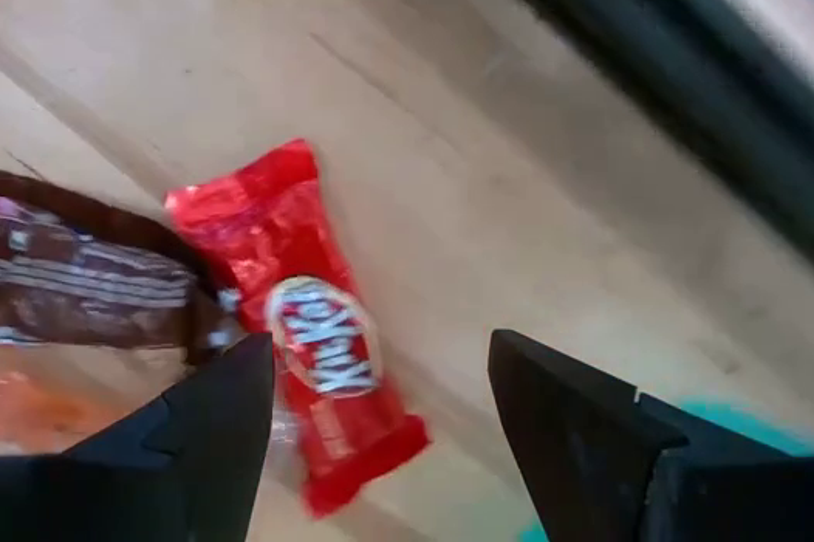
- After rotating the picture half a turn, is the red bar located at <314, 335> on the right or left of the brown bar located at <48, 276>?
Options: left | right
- left
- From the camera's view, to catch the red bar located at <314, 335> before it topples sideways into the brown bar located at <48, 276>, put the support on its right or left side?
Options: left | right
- left
